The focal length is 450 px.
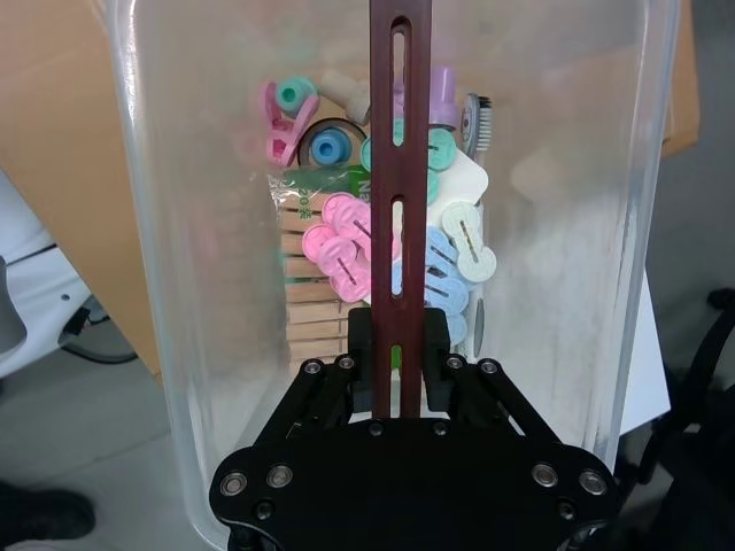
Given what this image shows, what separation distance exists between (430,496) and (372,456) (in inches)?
0.69

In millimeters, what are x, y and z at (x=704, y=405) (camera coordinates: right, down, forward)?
(900, 344, 1184)

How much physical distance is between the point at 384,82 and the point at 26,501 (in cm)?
127.2

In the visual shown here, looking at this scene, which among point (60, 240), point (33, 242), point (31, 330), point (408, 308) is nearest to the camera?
point (408, 308)

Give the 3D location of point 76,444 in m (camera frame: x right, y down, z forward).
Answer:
(-0.654, 0.381, 1.009)

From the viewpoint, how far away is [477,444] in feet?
0.38

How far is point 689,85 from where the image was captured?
48.1 centimetres

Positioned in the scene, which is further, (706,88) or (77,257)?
(706,88)

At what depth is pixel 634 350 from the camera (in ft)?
1.77

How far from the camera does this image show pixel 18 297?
0.54 metres

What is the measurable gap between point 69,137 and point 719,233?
4.797ft

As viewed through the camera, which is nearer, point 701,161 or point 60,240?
point 60,240

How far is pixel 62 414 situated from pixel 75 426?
3.8 centimetres

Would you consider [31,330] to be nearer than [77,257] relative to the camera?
No

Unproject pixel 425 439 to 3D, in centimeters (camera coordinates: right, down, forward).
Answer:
(1.6, 4.3, 11.8)

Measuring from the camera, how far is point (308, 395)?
14.6cm

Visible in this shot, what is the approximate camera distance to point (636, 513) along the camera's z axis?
1.39 meters

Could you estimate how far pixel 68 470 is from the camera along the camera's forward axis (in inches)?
40.36

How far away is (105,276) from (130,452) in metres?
0.81

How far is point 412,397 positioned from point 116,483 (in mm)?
1171

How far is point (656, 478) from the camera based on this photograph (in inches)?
52.63

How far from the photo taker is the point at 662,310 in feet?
4.09

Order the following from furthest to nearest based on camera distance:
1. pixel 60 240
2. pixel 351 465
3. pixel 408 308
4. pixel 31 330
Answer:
1. pixel 31 330
2. pixel 60 240
3. pixel 408 308
4. pixel 351 465
